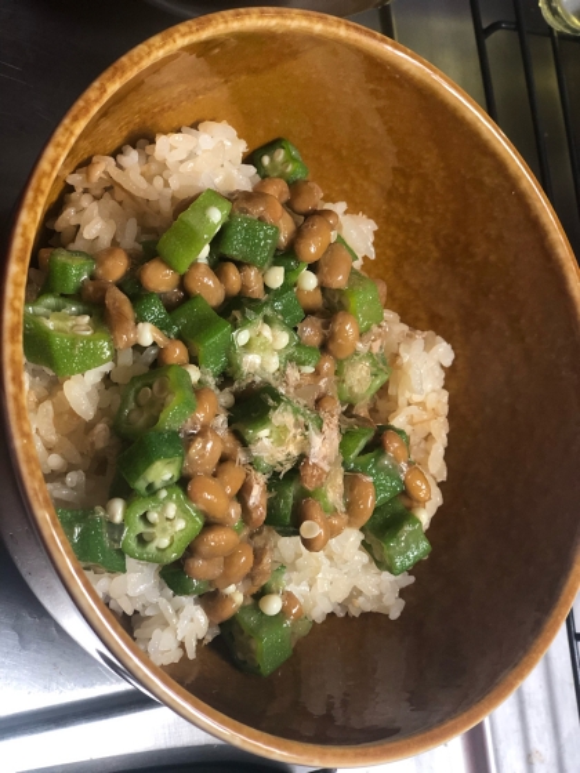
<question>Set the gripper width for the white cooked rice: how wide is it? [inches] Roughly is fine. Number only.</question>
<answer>4</answer>
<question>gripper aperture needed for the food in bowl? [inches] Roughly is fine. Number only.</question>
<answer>4</answer>
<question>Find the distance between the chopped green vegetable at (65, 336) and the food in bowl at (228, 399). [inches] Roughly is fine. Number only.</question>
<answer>2</answer>
